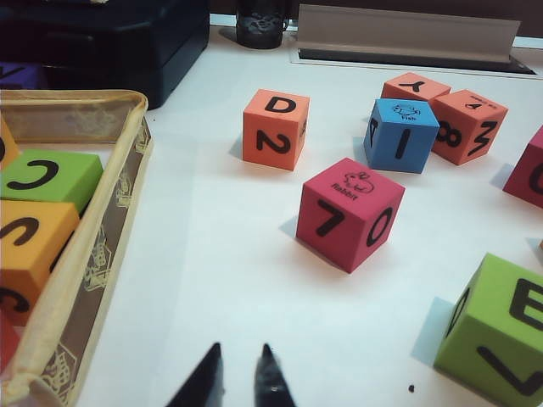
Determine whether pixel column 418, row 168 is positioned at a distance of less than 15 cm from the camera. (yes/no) no
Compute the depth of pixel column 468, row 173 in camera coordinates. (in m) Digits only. 0.375
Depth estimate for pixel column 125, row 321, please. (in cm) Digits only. 22.7
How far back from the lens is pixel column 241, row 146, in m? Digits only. 0.383
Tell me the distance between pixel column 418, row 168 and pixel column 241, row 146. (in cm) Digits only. 17.2
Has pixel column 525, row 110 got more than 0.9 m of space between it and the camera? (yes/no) no
